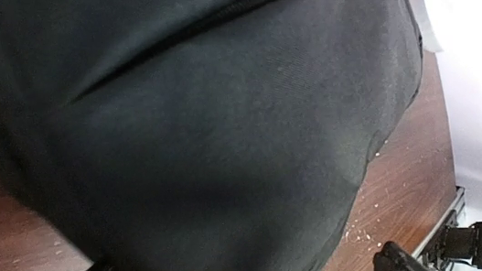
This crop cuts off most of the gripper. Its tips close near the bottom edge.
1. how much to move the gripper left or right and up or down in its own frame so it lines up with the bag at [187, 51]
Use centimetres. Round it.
left: 2 centimetres, then up: 6 centimetres
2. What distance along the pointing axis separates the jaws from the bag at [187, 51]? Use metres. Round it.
0.02 metres
